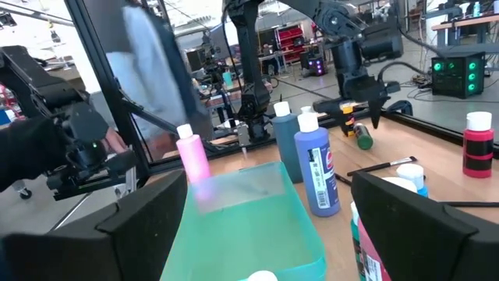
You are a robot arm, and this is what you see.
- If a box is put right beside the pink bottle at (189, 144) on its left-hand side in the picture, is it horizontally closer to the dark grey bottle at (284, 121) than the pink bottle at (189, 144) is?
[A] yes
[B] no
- [B] no
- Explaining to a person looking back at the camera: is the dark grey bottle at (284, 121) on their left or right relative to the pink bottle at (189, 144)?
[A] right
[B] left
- [B] left
